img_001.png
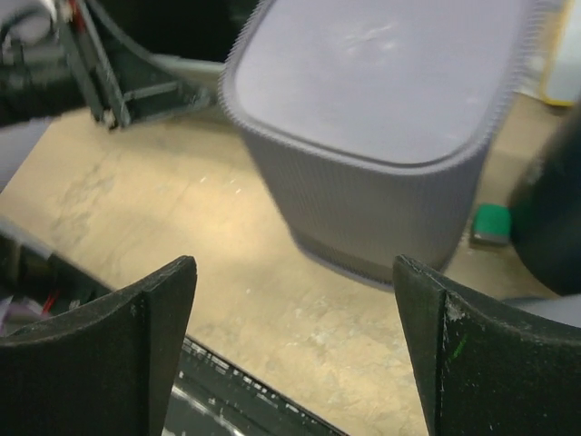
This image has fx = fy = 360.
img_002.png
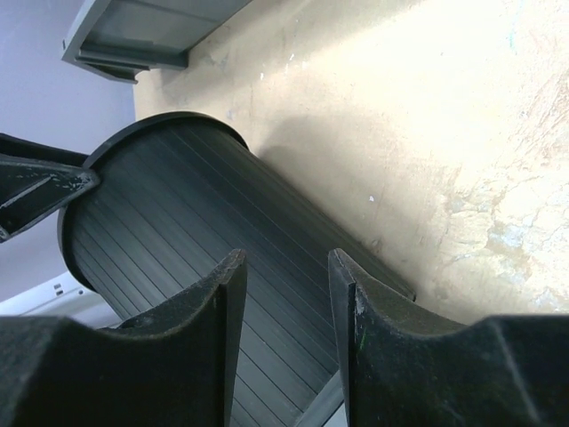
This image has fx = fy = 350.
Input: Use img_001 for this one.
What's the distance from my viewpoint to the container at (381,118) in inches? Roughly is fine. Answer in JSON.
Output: {"result_in": 9}
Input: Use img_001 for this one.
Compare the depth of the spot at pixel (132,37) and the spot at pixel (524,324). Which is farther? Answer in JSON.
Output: {"result": "spot at pixel (132,37)"}
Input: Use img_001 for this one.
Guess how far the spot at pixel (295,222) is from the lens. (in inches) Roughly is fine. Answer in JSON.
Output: {"result_in": 16}
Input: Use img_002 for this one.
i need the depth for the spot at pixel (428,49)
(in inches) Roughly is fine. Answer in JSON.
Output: {"result_in": 11}
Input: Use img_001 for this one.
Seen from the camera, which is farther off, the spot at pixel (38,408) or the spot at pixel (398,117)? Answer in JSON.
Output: {"result": "spot at pixel (398,117)"}
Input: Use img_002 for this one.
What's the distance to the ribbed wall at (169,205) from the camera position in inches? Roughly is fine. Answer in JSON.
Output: {"result_in": 12}
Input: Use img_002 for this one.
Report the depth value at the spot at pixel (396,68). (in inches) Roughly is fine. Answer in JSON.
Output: {"result_in": 12}
